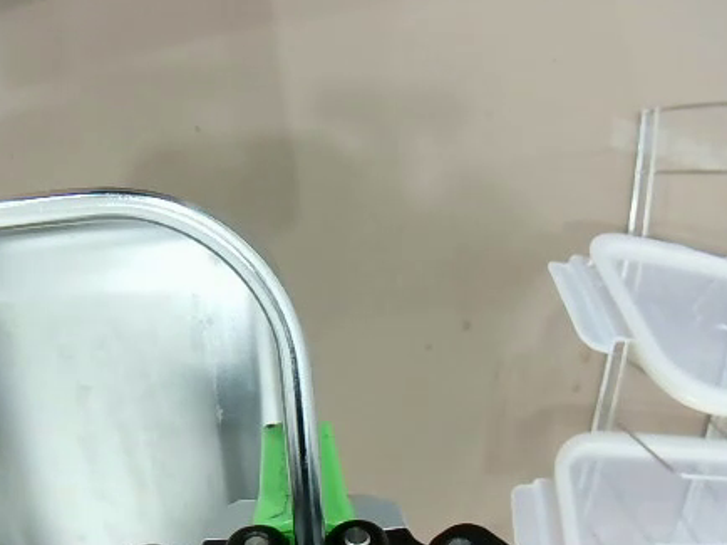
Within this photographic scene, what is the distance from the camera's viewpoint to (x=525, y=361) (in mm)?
361

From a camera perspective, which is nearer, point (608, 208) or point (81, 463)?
point (81, 463)

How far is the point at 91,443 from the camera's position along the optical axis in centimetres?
20.6

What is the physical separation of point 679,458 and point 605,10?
0.964 ft

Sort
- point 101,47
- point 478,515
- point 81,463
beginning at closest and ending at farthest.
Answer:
point 81,463, point 101,47, point 478,515

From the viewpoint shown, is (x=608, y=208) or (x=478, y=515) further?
(x=478, y=515)

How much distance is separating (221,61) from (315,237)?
116mm

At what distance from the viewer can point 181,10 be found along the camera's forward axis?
32.6 cm

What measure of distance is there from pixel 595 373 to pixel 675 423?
0.077m

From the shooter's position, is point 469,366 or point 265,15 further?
point 469,366

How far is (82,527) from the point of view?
21.5 cm

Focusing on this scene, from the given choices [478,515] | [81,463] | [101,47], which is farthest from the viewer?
[478,515]

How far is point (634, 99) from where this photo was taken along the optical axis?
1.107 ft

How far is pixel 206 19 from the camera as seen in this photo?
327 millimetres

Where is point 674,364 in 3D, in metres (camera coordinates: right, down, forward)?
(0.120, 0.032, 0.211)

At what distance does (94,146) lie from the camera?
33.7cm

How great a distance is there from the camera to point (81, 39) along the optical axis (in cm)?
32.6

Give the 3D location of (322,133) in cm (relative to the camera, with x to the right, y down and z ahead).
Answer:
(-2.2, -7.9, 33.9)

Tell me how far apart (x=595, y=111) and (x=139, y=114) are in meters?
0.268

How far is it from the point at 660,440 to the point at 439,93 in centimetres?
26.6

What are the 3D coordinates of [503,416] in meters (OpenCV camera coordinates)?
(0.088, 0.088, 0.366)

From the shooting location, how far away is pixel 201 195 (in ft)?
1.124

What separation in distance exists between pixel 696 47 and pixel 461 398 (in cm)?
27.1
